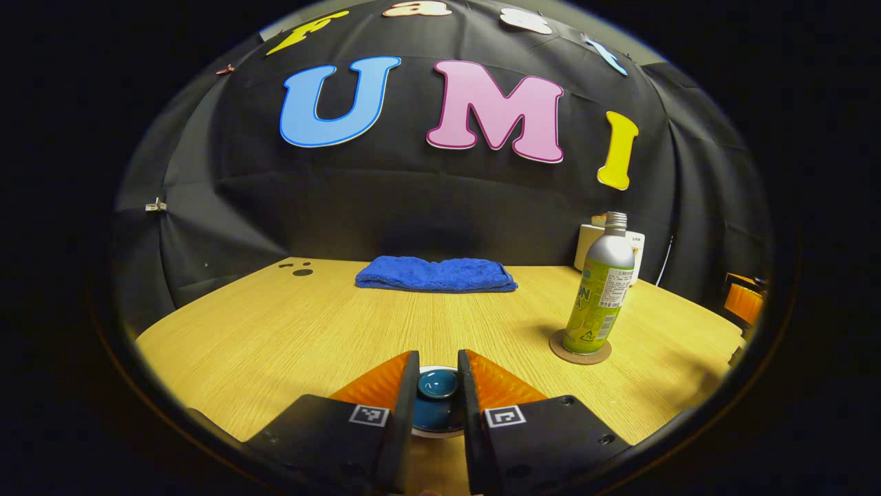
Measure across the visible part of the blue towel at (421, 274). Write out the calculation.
Physical size ≈ 33.1 cm
Endpoints: (360, 272), (512, 277)
Size in pixels = sqrt((512 - 360)^2 + (277 - 272)^2) = 152 px
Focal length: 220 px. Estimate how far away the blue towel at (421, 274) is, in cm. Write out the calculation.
Distance = focal length * physical size / size in pixels = 220 * 33.1 / 152 = 47.9 cm
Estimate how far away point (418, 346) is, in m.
0.25
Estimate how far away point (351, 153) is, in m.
0.48
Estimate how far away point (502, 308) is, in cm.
36.6
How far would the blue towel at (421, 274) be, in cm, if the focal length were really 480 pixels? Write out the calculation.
Distance = focal length * physical size / size in pixels = 480 * 33.1 / 152 = 104.5 cm
